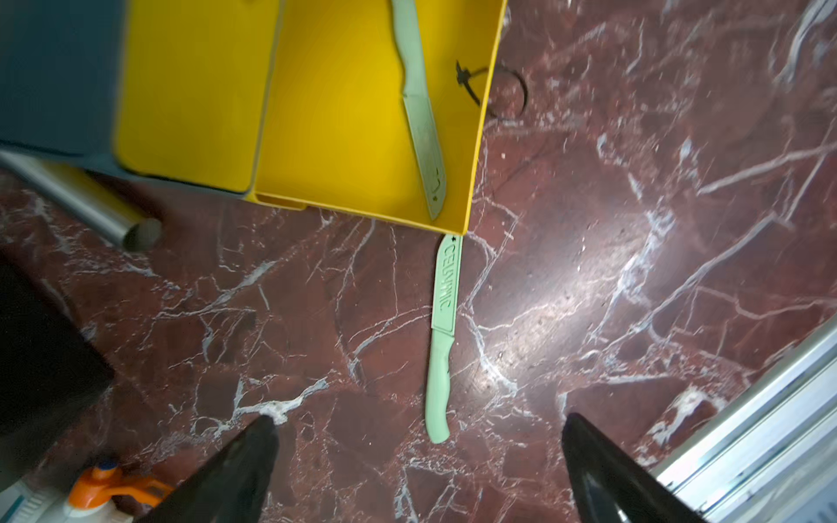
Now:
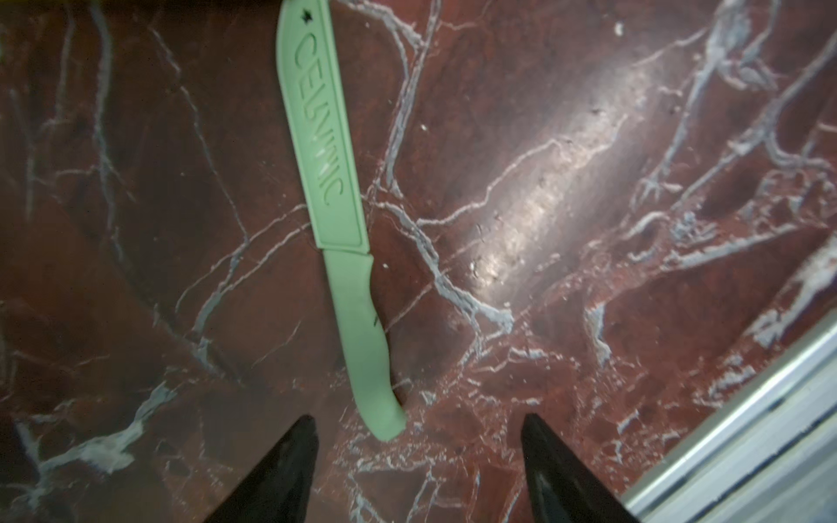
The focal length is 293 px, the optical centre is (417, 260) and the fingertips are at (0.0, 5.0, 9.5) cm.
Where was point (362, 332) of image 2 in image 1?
[440, 376]
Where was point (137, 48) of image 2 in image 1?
[382, 232]
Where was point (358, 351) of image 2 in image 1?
[435, 385]
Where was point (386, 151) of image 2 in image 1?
[471, 292]
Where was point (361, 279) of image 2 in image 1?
[446, 347]
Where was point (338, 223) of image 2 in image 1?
[443, 319]
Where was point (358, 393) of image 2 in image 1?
[428, 410]
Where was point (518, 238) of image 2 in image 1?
[525, 346]
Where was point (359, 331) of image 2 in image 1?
[438, 374]
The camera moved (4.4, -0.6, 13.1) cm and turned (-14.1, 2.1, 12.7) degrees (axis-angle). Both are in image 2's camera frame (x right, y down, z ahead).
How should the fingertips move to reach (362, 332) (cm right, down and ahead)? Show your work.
In image 1: (440, 376)
Lens distortion: small
Corrected for the turn = (440, 376) rotated by (14.1, -2.1, -12.7) degrees = (444, 293)
Shift in x = 444 - 362 = 82 px
Pixels from centre = 444 - 417 = 27 px
Depth = (focal length * move right - pixels from centre * move ahead) / shift = (293 * 4.4 - 27 * 13.1) / 82 = (1289.2 - 353.7) / 82 = 935.5 / 82 = 11.4 cm
Right of the camera: about -2.1 cm
Down from the camera: about 2.6 cm
From the fingertips = (right, down, depth) - fingertips = (-2.1, 2.6, 11.4) - (0.0, 5.0, 9.5) = (-2.1, -2.4, 1.9) cm
Between the fingers? no
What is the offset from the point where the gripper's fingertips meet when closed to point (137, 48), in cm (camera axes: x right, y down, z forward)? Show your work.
In image 1: (382, 232)
Lens distortion: small
Corrected for the turn = (382, 232) rotated by (14.1, -2.1, -12.7) degrees = (355, 167)
Shift in x = 355 - 137 = 218 px
Pixels from centre = 355 - 417 = -62 px
Depth = (focal length * move right - pixels from centre * move ahead) / shift = (293 * 4.4 - (-62) * 13.1) / 218 = (1289.2 - (-812.2)) / 218 = 2101.4 / 218 = 9.6 cm
Right of the camera: about -9.2 cm
Down from the camera: about -6.6 cm
From the fingertips = (right, down, depth) - fingertips = (-9.2, -6.6, 9.6) - (0.0, 5.0, 9.5) = (-9.2, -11.6, 0.1) cm
Between the fingers? no
